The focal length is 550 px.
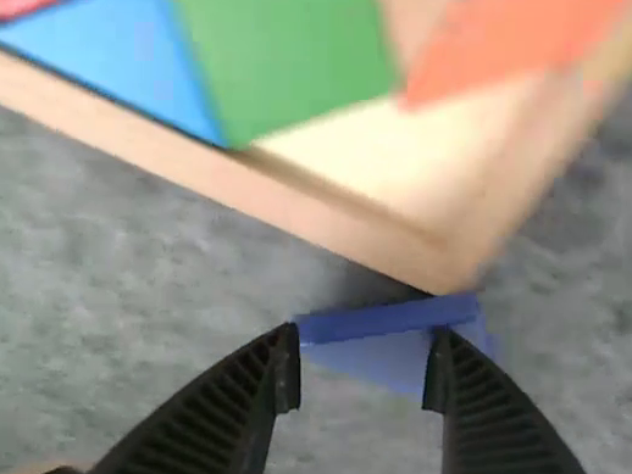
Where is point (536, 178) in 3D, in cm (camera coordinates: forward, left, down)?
(12.1, -4.8, -1.3)

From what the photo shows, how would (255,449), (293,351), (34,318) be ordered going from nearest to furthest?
(255,449) < (293,351) < (34,318)

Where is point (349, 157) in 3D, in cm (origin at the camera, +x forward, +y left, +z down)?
(12.4, -0.8, -1.8)

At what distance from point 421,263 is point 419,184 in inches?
0.77

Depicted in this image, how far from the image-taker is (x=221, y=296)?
0.143 m

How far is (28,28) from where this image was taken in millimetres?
112

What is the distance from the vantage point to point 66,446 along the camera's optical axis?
0.162 m

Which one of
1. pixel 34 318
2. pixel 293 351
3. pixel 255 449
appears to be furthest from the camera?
pixel 34 318

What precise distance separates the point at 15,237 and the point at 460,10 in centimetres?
11.3

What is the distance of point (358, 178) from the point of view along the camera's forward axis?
0.126m

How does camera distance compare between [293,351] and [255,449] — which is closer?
[255,449]

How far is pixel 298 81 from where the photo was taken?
4.52 inches

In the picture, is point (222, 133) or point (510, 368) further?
point (510, 368)

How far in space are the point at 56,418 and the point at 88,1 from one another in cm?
11.3

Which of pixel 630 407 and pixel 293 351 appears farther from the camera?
pixel 630 407

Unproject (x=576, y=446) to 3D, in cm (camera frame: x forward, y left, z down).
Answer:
(16.2, -7.7, 6.2)

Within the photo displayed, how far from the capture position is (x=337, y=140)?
0.122m

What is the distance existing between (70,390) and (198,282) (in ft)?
0.167

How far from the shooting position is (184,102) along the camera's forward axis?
11.8cm

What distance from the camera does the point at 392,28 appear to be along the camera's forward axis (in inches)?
4.36

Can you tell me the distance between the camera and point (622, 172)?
128 millimetres

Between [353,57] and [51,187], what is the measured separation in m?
0.075

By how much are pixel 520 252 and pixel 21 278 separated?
0.407ft
